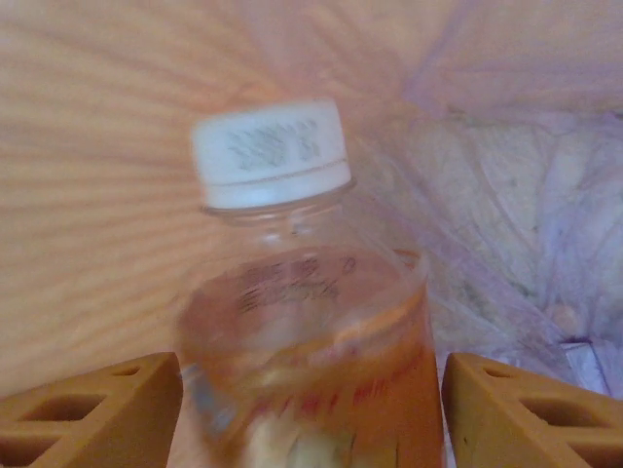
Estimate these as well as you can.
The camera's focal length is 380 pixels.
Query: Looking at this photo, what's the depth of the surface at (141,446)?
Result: 7.5 cm.
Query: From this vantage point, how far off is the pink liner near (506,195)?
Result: 13.6 cm.
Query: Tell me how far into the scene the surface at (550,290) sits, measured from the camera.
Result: 13.5 cm.
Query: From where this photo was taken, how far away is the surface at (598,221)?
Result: 12.7 cm.
